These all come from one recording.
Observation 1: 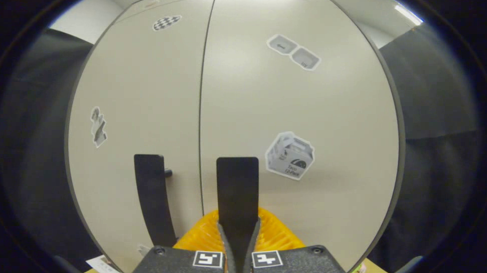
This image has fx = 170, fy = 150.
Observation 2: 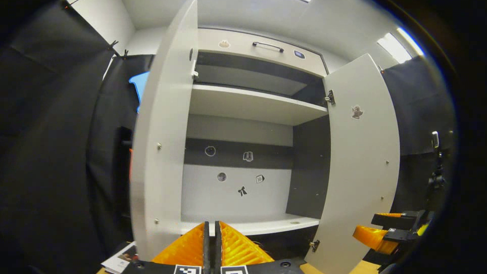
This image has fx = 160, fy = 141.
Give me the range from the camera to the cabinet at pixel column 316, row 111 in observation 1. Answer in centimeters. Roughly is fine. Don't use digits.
fifteen centimetres
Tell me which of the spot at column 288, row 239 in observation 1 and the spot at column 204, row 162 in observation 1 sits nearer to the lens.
the spot at column 288, row 239 in observation 1
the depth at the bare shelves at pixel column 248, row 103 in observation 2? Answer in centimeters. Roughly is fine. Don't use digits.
fifty centimetres
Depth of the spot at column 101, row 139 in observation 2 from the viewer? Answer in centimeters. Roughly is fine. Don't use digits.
fifty-six centimetres
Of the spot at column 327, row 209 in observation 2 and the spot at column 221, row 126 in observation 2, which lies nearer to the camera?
the spot at column 327, row 209 in observation 2
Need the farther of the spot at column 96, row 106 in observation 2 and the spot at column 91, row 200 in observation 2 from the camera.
the spot at column 96, row 106 in observation 2
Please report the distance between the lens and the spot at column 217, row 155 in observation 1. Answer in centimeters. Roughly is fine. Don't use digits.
fifteen centimetres
